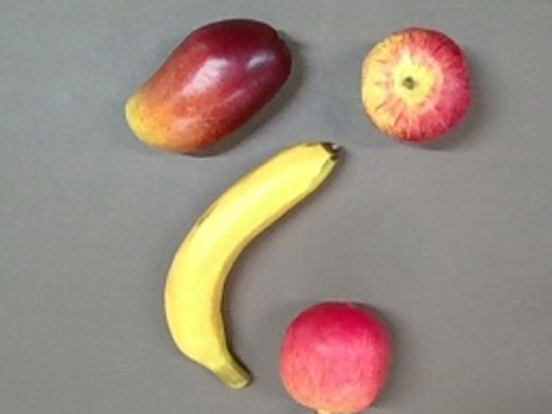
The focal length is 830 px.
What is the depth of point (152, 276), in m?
0.62
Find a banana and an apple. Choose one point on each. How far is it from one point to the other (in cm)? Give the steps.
Banana: pixel (273, 186), depth ≈ 57.0 cm
Apple: pixel (416, 75), depth ≈ 52.3 cm
Difference across the image ≈ 11.6 cm
Depth difference = 57.0 - 52.3 = 4.7 cm
Distance = √(difference across the image² + depth difference²) = √(11.6² + 4.7²) = 12.5 cm
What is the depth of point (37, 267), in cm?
62.8
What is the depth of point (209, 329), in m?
0.59
